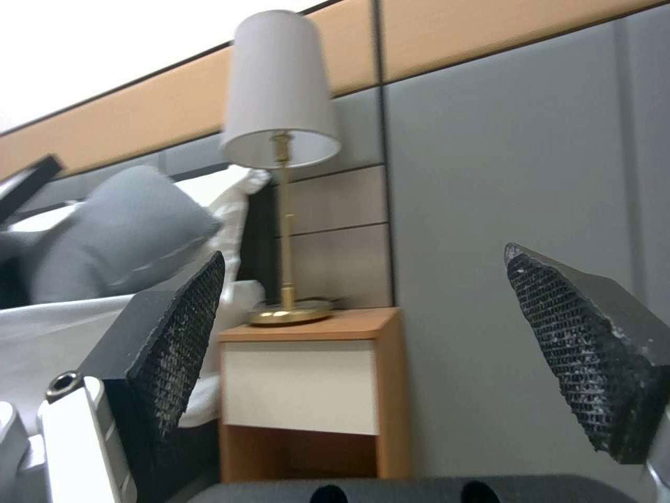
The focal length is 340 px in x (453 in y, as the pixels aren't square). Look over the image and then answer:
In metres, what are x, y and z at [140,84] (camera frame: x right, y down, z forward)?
(-0.717, -0.460, 1.235)

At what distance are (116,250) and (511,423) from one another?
98.3 centimetres

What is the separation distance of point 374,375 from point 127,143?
1.153m

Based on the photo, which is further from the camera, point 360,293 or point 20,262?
point 360,293

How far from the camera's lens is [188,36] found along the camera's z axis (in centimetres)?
122.6

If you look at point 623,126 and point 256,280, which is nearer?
point 623,126

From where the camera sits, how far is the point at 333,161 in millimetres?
969

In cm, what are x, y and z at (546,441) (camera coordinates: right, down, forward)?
(54.5, 36.8, 86.4)

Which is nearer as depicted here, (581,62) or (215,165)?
(581,62)

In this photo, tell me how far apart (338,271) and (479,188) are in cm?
41.3

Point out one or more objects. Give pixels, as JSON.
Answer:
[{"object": "lamp", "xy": [280, 140]}]

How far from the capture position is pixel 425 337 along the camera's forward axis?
93.1cm

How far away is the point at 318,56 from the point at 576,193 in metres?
0.649

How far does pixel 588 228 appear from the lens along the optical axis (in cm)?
75.2

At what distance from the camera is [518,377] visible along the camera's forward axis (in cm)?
86.3

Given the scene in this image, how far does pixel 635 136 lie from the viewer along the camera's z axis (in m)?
0.693

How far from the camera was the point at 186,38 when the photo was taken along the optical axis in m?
1.228

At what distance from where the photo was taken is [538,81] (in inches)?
29.41
